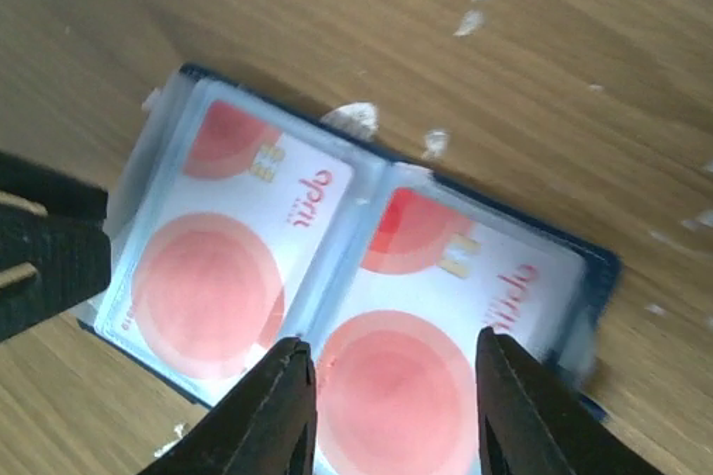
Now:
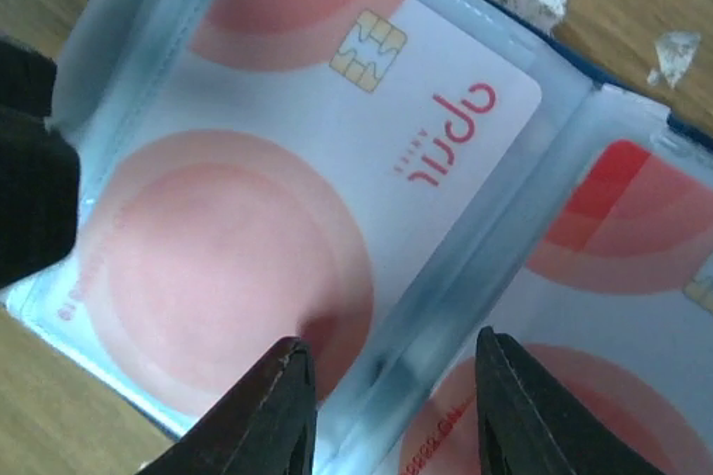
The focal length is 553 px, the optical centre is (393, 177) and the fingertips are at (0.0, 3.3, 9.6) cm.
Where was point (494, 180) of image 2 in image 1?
[336, 219]
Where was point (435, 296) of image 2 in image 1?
[314, 288]
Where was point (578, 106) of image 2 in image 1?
[382, 175]
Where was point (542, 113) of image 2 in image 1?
[359, 181]
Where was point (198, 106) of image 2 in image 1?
[188, 201]
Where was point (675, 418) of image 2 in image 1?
[445, 338]
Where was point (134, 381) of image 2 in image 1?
[164, 362]
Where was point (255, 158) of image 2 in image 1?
[217, 225]
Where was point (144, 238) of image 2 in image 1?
[164, 277]
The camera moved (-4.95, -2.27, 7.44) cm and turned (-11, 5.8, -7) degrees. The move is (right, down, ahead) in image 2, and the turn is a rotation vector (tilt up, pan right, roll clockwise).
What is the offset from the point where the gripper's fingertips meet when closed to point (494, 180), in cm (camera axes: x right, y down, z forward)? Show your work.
Match in image 1: (336, 219)
Lens distortion: small
Without the rotation = (336, 219) rotated by (11, -5.8, 7) degrees = (280, 102)
Disparity in x = 280 - 494 = -214 px
Pixels from centre = 280 - 393 = -113 px
Depth = (focal length * move right - pixels from centre * move ahead) / disparity = (553 * (-4.95) - (-113) * 7.44) / (-214) = (-2737.35 - (-840.72)) / (-214) = -1896.63 / (-214) = 8.9 cm
Right of the camera = (x - centre x) * depth / focal length = (494 - 393) * 8.9 / 553 = 1.6 cm
Down from the camera = (y - centre y) * depth / focal length = (180 - 177) * 8.9 / 553 = 0.0 cm
Offset = (right, down, depth) - fingertips = (1.6, 0.0, 8.9) - (0.0, 3.3, 9.6) = (1.6, -3.3, -0.7) cm
Between the fingers? no
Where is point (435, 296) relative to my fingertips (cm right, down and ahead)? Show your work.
Match in image 1: (314, 288)
Lens distortion: small
Without the rotation = (314, 288) rotated by (11, -5.8, 7) degrees = (251, 168)
Disparity in x = 251 - 435 = -184 px
Pixels from centre = 251 - 393 = -142 px
Depth = (focal length * move right - pixels from centre * move ahead) / disparity = (553 * (-4.95) - (-142) * 7.44) / (-184) = (-2737.35 - (-1056.48)) / (-184) = -1680.87 / (-184) = 9.1 cm
Right of the camera = (x - centre x) * depth / focal length = (435 - 393) * 9.1 / 553 = 0.7 cm
Down from the camera = (y - centre y) * depth / focal length = (296 - 177) * 9.1 / 553 = 2.0 cm
Offset = (right, down, depth) - fingertips = (0.7, 2.0, 9.1) - (0.0, 3.3, 9.6) = (0.7, -1.3, -0.5) cm
Between the fingers? maybe
